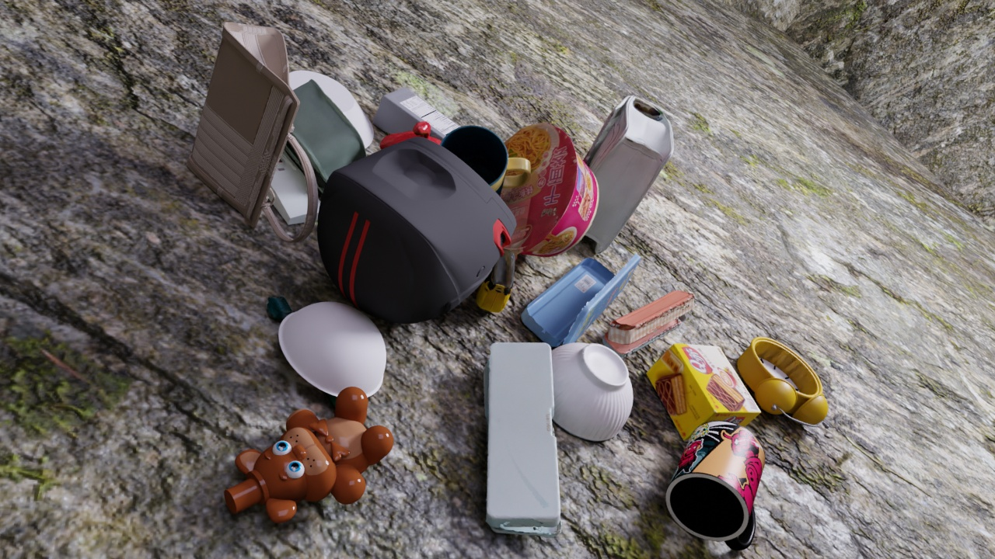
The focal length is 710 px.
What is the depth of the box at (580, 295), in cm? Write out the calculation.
Endpoints: (635, 253), (546, 343)
Actual size: about 16.1 cm
Size in the image = sqrt((635 - 546)^2 + (343 - 253)^2) = 127 px
Depth = focal length * actual size / size in the image = 710 * 16.1 / 127 = 90.0 cm
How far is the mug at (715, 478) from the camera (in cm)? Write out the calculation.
Endpoints: (732, 423), (732, 549)
Actual size: about 13.3 cm
Size in the image = 549 - 423 = 126 px
Depth = focal length * actual size / size in the image = 710 * 13.3 / 126 = 74.9 cm
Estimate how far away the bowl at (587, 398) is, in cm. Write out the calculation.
Endpoints: (592, 343), (592, 441)
Actual size: about 10.8 cm
Size in the image = 441 - 343 = 98 px
Depth = focal length * actual size / size in the image = 710 * 10.8 / 98 = 78.2 cm
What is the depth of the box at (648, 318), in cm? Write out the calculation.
Endpoints: (604, 343), (694, 298)
Actual size: about 13.5 cm
Size in the image = sqrt((694 - 604)^2 + (343 - 298)^2) = 101 px
Depth = focal length * actual size / size in the image = 710 * 13.5 / 101 = 94.9 cm
